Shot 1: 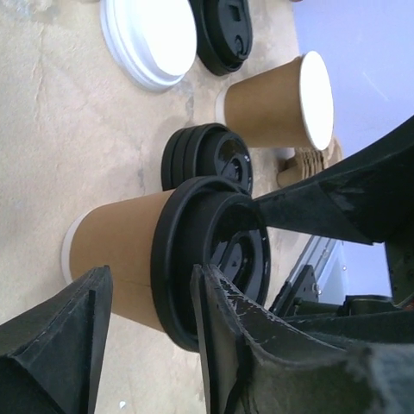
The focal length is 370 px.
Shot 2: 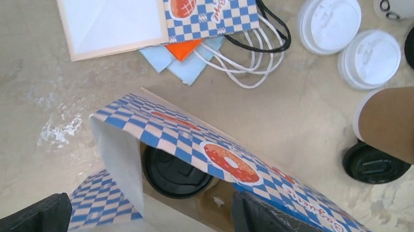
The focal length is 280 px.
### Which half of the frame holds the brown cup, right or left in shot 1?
right

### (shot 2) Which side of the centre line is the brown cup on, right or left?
right

